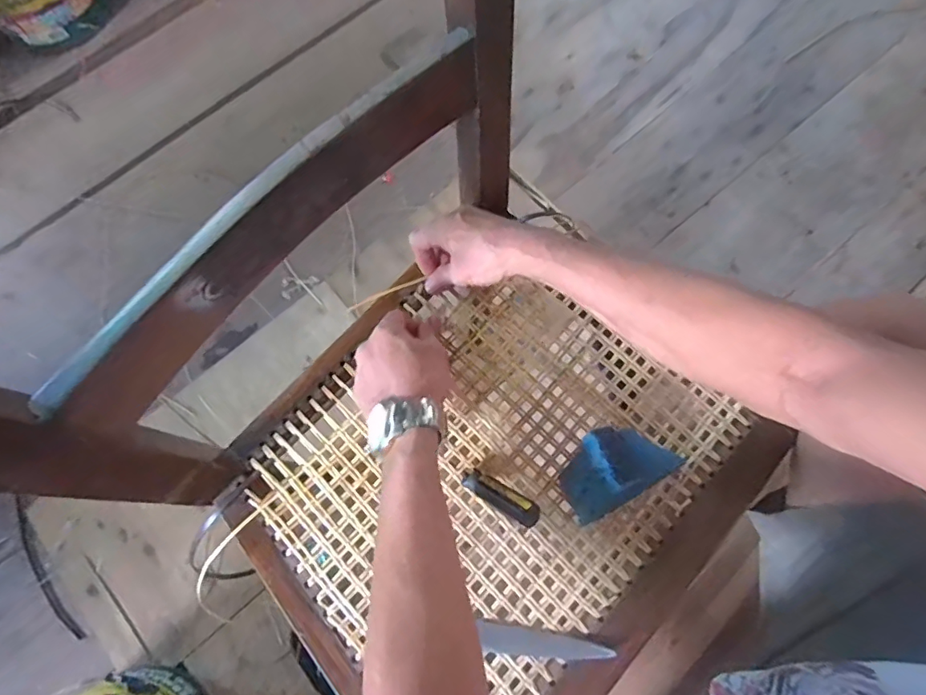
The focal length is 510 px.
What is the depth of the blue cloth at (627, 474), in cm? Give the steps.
Opposite edges: (577, 521), (678, 454)
Physical size parallel to the image plane ≈ 10.6 cm
Apparent size = √((678 - 577)² + (521 - 454)²) = 121 px
Depth = focal length · physical size / apparent size = 510 · 10.6 / 121 = 44.7 cm
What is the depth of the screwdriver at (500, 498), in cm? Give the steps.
Opposite edges: (463, 474), (539, 519)
Physical size parallel to the image plane ≈ 7.5 cm
Apparent size = √((539 - 463)² + (519 - 474)²) = 88 px
Depth = focal length · physical size / apparent size = 510 · 7.5 / 88 = 43.5 cm
